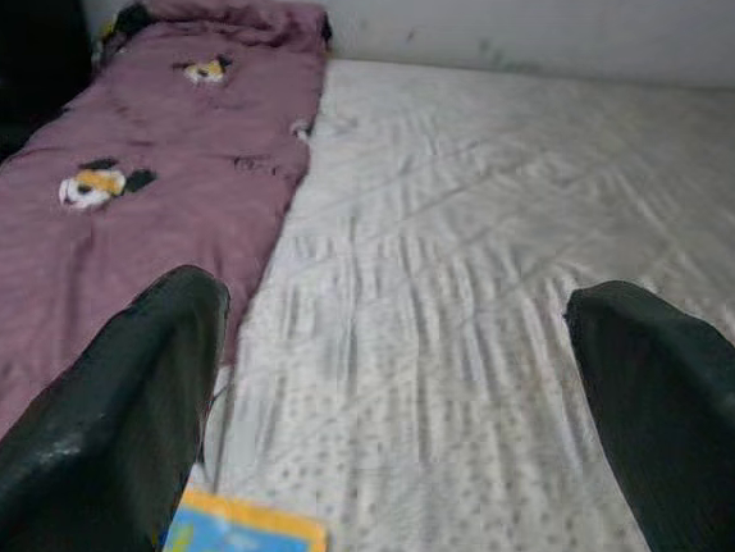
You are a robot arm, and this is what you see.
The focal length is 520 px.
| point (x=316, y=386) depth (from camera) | 52 centimetres |
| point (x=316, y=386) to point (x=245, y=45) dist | 94 centimetres |
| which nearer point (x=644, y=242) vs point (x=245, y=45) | point (x=644, y=242) |
